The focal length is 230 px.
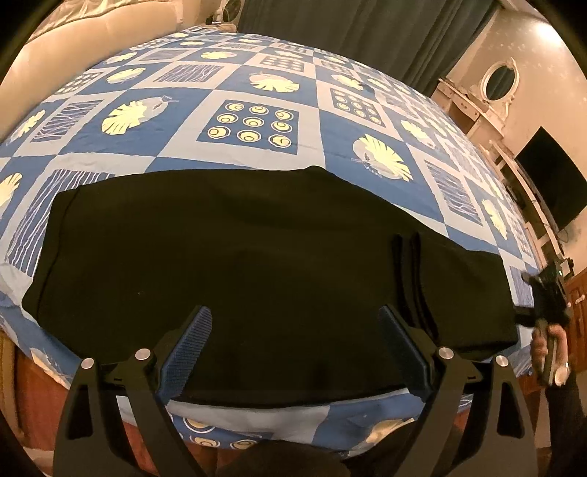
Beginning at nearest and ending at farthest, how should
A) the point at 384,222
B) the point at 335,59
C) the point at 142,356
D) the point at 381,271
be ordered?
the point at 142,356
the point at 381,271
the point at 384,222
the point at 335,59

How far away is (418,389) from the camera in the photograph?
60 millimetres

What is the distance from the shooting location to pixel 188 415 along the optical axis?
0.132 metres

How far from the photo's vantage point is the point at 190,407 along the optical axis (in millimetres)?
131

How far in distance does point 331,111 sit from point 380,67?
2706 mm

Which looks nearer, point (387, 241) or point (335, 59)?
point (387, 241)

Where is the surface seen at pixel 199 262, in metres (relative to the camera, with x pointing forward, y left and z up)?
(0.169, 0.076, -0.014)

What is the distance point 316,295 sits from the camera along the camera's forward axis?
0.605 feet

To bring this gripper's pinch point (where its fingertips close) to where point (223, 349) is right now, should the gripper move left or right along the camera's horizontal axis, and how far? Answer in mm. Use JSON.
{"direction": "left", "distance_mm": 50}

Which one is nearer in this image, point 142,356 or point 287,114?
point 142,356

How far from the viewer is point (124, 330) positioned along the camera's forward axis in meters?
0.124

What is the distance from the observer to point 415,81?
2050 millimetres

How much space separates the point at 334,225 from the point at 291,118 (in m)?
0.243

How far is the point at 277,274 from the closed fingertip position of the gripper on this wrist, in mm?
58

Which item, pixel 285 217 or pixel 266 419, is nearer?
pixel 266 419

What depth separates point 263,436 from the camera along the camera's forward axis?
15.0cm

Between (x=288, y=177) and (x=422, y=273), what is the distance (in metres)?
0.182

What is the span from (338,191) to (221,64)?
580mm

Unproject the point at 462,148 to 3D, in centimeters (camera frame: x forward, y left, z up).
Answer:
(69.0, -71.9, 41.5)

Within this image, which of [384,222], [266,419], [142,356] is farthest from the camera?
[384,222]

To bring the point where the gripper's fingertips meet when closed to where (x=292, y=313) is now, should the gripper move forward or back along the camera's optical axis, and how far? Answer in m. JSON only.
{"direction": "forward", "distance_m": 0.041}

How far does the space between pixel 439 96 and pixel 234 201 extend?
125.40 inches

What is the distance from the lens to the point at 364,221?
24.2 centimetres

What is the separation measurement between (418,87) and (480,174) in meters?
2.592

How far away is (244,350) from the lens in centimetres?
14.8

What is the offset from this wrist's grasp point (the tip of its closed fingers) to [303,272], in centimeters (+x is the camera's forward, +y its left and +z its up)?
(6.3, -0.9, 1.1)

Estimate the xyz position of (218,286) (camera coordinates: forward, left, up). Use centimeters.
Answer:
(16.5, 5.9, -3.2)
